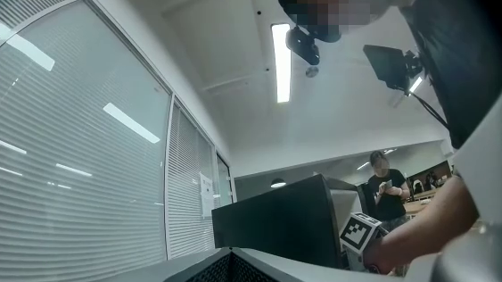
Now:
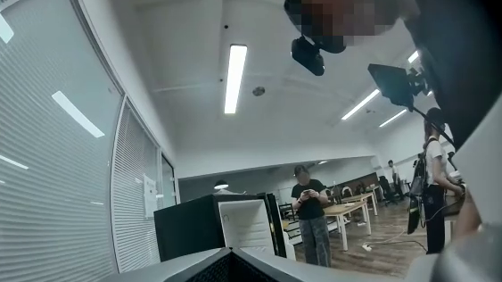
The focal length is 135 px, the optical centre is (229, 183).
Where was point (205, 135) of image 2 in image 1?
[258, 130]
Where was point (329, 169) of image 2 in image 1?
[396, 159]
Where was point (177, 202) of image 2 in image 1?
[234, 201]
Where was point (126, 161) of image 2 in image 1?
[180, 158]
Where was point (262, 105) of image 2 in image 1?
[316, 90]
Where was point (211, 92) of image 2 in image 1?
[260, 84]
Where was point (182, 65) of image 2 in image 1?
[224, 61]
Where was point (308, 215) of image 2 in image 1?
[388, 214]
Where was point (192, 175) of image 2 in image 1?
[248, 173]
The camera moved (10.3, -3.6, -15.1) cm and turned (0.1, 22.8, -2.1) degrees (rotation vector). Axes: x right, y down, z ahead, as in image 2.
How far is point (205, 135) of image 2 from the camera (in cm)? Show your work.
In image 1: (258, 130)
Lens distortion: small
Corrected for the turn = (258, 130) rotated by (-0.1, -22.8, 2.1) degrees = (205, 131)
Disparity in y = 131 - 135 = -4 px, too small to triangulate
Depth: about 327.4 cm
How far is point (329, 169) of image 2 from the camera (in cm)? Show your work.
In image 1: (396, 159)
Lens distortion: too large to triangulate
Depth: about 478.0 cm
